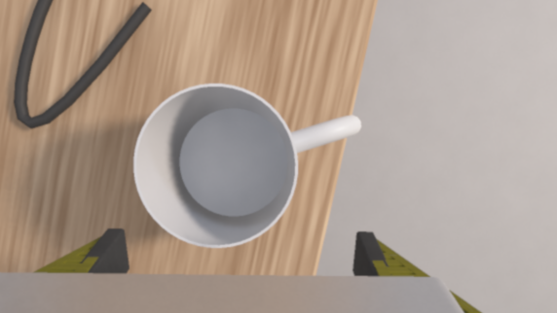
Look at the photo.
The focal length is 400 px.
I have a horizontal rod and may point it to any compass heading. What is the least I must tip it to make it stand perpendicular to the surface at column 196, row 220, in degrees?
2
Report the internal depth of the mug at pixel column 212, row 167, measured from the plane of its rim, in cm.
6
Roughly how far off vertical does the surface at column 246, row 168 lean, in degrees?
90
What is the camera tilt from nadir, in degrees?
1
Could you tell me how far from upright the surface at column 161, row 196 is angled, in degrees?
1
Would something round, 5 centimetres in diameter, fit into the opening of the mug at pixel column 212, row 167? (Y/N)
Y.
